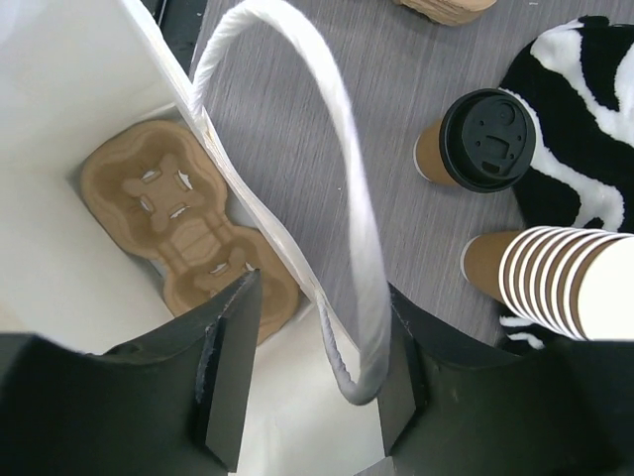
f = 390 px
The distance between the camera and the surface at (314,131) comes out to 39.5 cm.
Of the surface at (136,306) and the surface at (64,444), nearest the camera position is the surface at (64,444).
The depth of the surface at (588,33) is 36.7 cm.
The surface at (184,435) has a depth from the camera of 7.0 cm.
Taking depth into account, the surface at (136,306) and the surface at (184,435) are 23.7 cm apart.
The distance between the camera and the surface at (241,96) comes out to 37.9 cm.
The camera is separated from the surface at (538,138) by 40.0 cm.
